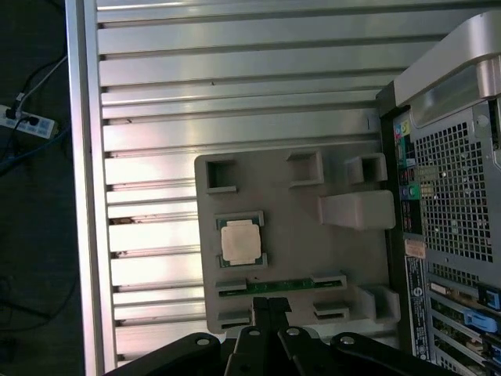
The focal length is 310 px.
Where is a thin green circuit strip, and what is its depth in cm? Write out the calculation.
Pixel: (263, 287)
Edge pixels: (220, 291), (340, 281)
Apparent span = √((340 - 220)² + (291 - 281)²) = 120 px
Actual span ≈ 13.5 cm
Distance from the camera = focal length × actual span / apparent span = 310 × 13.5 / 120 = 34.9 cm
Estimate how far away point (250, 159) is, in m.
0.37
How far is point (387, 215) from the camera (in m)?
0.23
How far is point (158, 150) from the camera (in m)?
0.37
